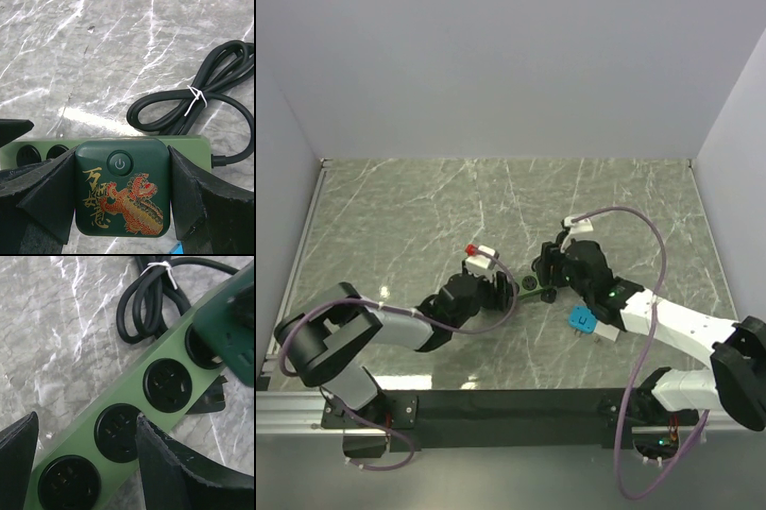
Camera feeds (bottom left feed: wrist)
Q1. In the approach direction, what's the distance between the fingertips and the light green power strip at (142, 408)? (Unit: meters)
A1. 0.019

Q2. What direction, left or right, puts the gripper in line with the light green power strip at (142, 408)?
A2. right

